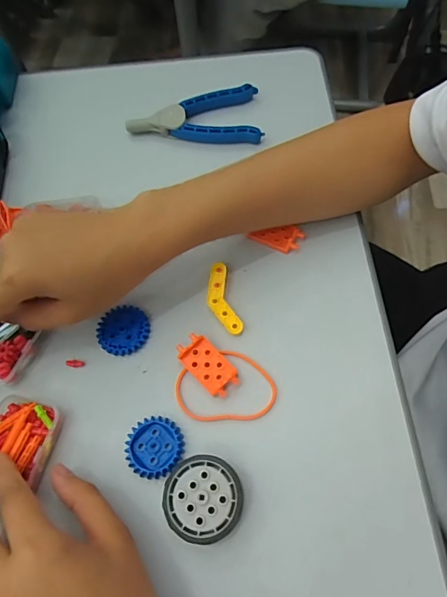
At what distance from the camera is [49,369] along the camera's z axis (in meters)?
0.315

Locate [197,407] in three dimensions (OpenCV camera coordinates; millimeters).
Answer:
(-18, 77, 294)

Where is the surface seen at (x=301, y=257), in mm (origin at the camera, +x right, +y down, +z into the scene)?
(65, -34, 344)

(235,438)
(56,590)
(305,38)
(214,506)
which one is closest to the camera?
(56,590)

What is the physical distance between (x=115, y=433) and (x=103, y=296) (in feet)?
0.317

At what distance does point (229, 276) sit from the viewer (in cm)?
33.8

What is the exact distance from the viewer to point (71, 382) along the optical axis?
30.9 centimetres

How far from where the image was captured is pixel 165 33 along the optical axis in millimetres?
1458

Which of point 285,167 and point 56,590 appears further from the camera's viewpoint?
point 285,167

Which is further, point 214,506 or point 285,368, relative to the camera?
point 285,368

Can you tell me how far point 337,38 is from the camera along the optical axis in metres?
1.420

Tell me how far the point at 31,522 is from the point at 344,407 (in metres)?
0.201

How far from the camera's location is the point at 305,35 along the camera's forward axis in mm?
1381

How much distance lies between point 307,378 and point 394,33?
1.478 meters

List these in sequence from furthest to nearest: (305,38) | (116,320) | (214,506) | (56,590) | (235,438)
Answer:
(305,38) → (116,320) → (235,438) → (214,506) → (56,590)

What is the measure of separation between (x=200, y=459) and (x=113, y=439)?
0.066 m

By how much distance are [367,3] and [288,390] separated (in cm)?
109.4

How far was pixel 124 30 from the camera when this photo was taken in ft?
4.644

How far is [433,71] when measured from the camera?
1130mm

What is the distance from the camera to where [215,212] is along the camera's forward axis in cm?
28.6

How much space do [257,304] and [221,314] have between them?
3.1cm

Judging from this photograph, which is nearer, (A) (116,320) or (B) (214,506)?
(B) (214,506)

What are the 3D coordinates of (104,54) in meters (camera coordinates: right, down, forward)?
(-0.421, -0.862, 1.464)
